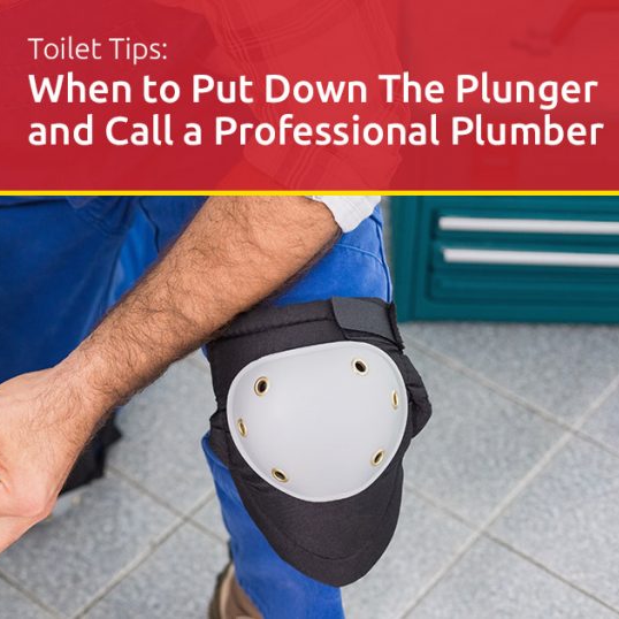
Before I do anything, I need to know how wide the black knee pad seen at (319, 428) is. [centimetres] Reply in plain English.
Answer: 17 centimetres or so.
What does the white knee pad cap seen at (319, 418) measure across, in centimetres? Reply in plain English.
Answer: About 13 centimetres, judging by the image.
Estimate the distance from the camera to the white knee pad cap seen at (319, 418). [centimetres] Reply in plain English.
Answer: 152 centimetres from the camera.
